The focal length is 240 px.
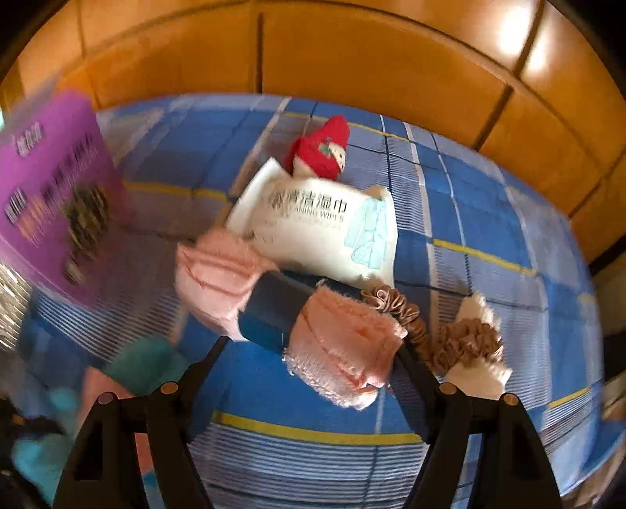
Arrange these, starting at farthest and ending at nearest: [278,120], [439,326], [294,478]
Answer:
[278,120]
[439,326]
[294,478]

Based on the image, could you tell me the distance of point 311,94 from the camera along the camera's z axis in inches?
11.58

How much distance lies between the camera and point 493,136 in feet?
0.87

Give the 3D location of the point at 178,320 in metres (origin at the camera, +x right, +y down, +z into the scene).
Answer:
(-0.078, 0.028, 0.129)

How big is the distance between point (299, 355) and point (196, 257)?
0.221 feet

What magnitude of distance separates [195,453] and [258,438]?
39 millimetres

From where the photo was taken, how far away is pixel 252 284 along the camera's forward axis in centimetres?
10.5

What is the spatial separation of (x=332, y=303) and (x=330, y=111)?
26.3cm

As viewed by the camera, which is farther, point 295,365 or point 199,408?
point 295,365

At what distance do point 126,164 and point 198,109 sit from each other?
120 millimetres

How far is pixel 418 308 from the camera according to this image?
0.14 meters

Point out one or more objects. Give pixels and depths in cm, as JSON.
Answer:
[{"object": "small red doll", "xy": [323, 147], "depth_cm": 16.7}, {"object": "brown scrunchie", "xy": [395, 305], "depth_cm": 13.2}, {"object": "pink rolled towel", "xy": [282, 302], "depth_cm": 10.2}]

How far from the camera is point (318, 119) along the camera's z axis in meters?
0.24

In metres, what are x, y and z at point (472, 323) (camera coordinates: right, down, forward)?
(0.098, 0.030, 0.117)

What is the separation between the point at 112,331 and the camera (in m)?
0.12

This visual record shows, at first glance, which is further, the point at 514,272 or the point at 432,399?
the point at 514,272

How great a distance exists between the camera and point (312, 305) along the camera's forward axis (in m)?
0.10

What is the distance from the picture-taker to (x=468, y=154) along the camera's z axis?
0.26 metres
